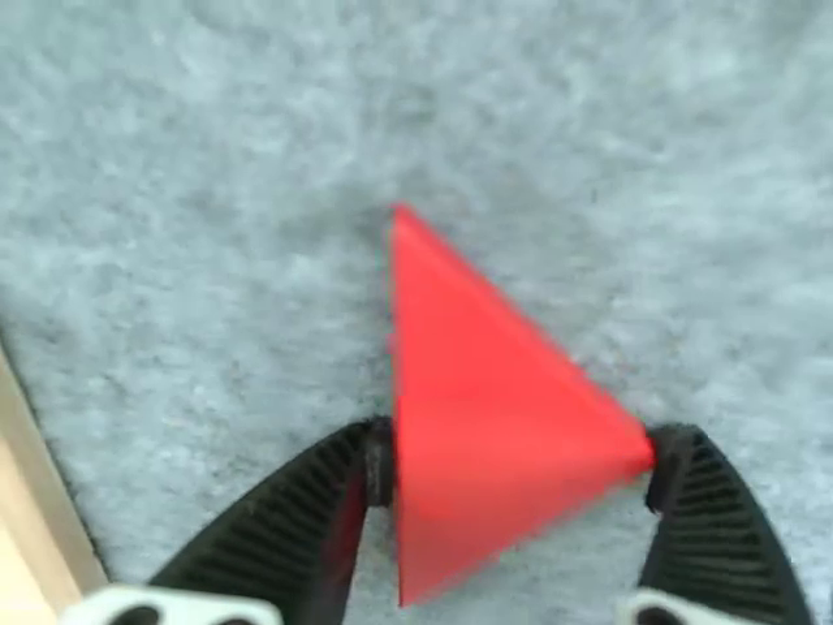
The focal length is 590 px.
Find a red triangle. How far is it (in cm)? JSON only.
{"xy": [510, 442], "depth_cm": 10.2}
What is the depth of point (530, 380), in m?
0.098
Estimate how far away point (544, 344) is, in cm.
9.9
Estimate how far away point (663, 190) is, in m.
0.086
